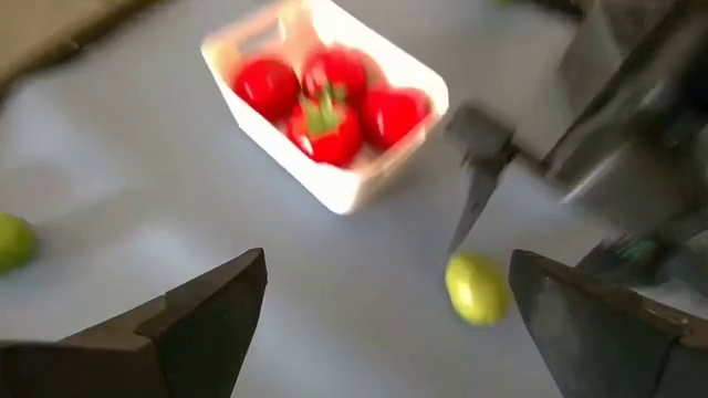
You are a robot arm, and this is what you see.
Describe the lime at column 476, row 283's position with the gripper's fingertips as the reference point: three values x, y, z in cm, camera axes x right, y down, z forward.
8.3, 4.4, 16.9
